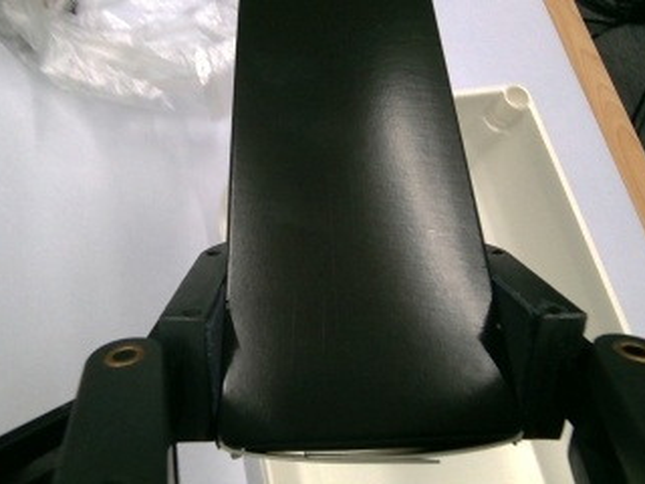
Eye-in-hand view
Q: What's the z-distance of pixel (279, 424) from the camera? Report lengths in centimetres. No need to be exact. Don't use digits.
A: Seven centimetres.
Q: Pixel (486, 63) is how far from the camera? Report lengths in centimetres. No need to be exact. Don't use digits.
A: Forty centimetres.
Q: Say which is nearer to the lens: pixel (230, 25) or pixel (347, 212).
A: Pixel (347, 212).
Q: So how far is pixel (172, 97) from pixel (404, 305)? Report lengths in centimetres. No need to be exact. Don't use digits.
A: Thirty centimetres.
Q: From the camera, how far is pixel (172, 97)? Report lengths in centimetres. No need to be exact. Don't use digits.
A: Thirty-three centimetres.
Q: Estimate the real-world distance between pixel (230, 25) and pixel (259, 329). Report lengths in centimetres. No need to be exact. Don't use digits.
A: Thirty-five centimetres.
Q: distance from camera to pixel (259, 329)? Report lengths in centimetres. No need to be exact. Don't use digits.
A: Eight centimetres.
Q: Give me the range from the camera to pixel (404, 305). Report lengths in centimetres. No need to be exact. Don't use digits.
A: Eight centimetres.
